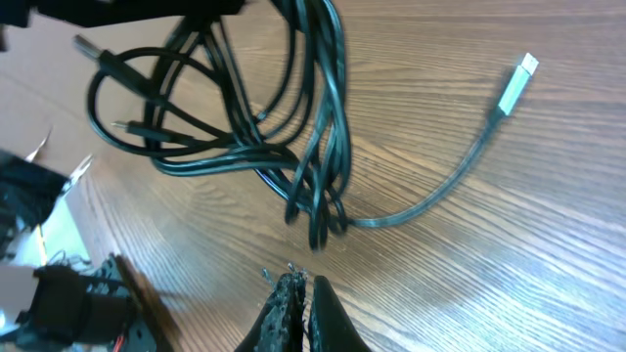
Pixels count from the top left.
Relative to the camera, the spot at pixel (x=33, y=298) sits at a depth of 34.8 centimetres.
The z-distance from the camera to the spot at pixel (x=366, y=239) is 35.1 centimetres.
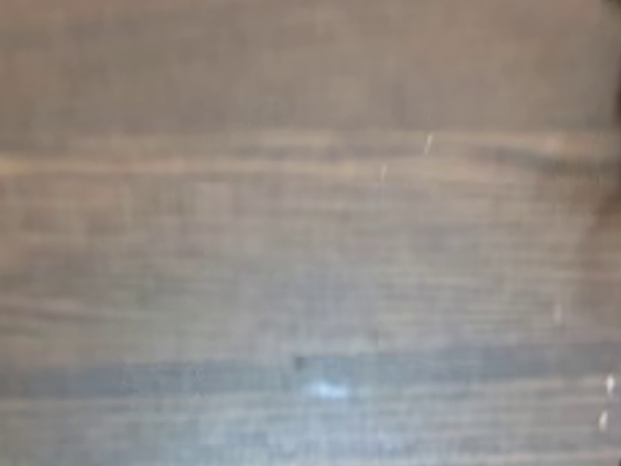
Relative to the camera, the spot at pixel (x=314, y=192) sits at a depth of 27.3 centimetres.
The z-distance from the camera to the spot at pixel (x=472, y=233) is 27.6 centimetres.
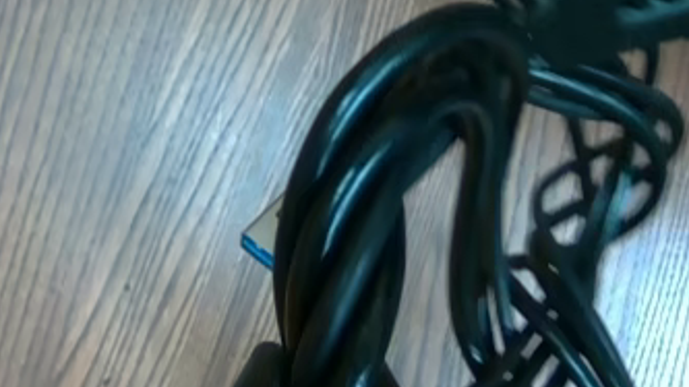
Relative to the camera, the spot at pixel (x=371, y=290) sits at a depth of 8.7 centimetres.
The z-distance from the camera to the spot at pixel (x=46, y=83) is 35.3 centimetres.
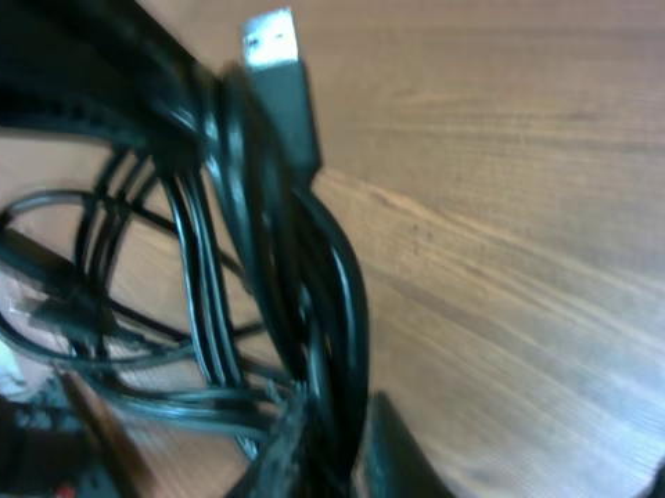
Relative to the camera, the spot at pixel (x=538, y=289) sits at a depth of 31.9 centimetres.
The z-distance from the camera to the spot at pixel (x=478, y=259) is 35.4 centimetres.
